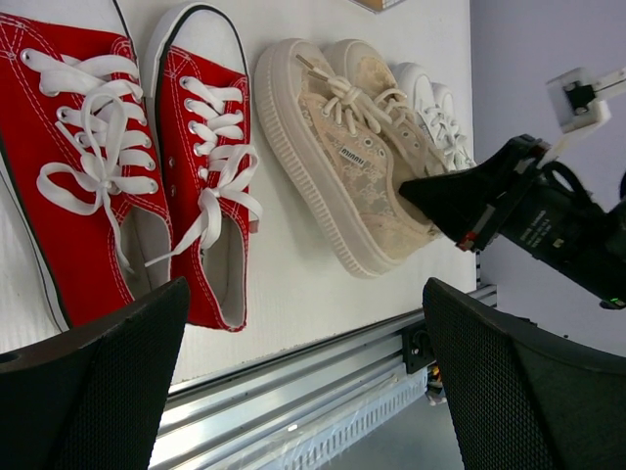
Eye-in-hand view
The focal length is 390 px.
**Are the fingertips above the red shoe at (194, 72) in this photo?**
No

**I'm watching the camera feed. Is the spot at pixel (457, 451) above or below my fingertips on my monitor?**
Below

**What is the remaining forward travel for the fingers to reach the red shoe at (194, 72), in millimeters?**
183 mm

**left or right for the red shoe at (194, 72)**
Left

